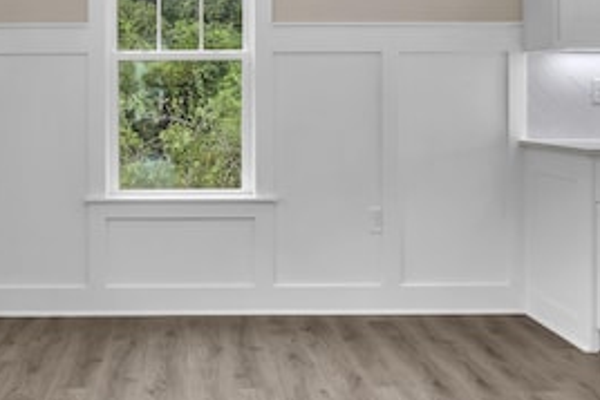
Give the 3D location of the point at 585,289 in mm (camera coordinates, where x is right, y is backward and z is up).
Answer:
(1323, -4041, -402)

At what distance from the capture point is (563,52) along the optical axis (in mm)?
4409

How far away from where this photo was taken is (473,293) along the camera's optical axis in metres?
4.58

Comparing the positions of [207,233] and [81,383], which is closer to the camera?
[81,383]

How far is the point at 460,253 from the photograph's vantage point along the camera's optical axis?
4.56 meters

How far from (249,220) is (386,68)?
3.67 feet

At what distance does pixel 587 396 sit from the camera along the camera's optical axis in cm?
347

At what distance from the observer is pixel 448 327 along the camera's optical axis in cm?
434

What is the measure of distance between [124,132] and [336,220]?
4.18 ft

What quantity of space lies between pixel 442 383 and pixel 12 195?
237cm

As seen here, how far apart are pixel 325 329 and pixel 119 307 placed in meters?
1.12

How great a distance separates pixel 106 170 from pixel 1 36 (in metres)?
0.94

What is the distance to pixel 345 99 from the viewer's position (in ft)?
14.3

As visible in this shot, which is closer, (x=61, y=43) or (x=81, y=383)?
(x=81, y=383)

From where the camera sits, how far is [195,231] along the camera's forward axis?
14.2 ft

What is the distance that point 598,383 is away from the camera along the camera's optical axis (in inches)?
143

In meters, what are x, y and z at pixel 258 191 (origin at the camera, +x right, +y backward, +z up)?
(-0.24, -4.35, 0.05)

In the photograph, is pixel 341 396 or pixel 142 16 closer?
pixel 341 396

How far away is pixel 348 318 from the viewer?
14.5 ft

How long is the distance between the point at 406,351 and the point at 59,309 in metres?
1.84

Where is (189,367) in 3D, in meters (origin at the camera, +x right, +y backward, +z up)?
(-0.50, -3.55, -0.73)
